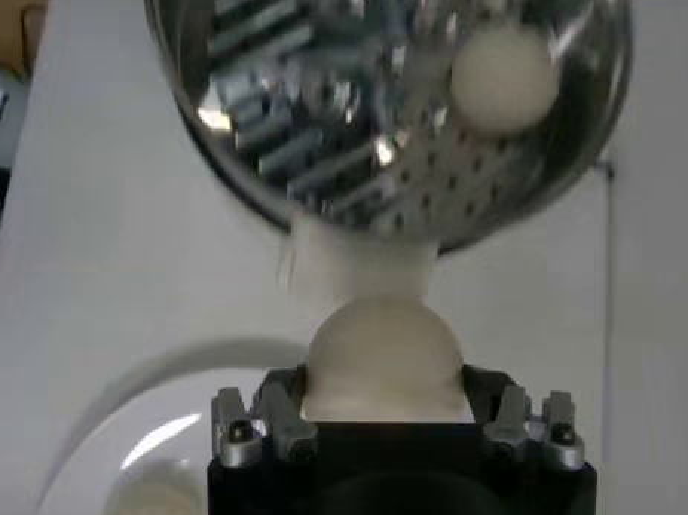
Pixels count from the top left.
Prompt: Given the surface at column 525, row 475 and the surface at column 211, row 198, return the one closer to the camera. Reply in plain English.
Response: The nearer one is the surface at column 525, row 475.

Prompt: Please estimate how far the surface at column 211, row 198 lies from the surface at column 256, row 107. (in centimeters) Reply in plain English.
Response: It's about 16 cm.

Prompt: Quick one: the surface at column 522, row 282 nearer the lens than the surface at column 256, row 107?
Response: no

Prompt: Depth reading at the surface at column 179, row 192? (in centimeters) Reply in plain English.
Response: Roughly 47 cm.

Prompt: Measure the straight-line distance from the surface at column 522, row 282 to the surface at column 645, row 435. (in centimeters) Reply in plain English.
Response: approx 20 cm

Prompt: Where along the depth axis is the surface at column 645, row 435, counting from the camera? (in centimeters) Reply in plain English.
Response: About 48 cm.

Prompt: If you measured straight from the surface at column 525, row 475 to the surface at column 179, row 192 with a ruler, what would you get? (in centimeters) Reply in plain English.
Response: Around 41 cm, point to point.

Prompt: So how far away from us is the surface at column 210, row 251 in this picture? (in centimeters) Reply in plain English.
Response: The surface at column 210, row 251 sits about 46 cm away.

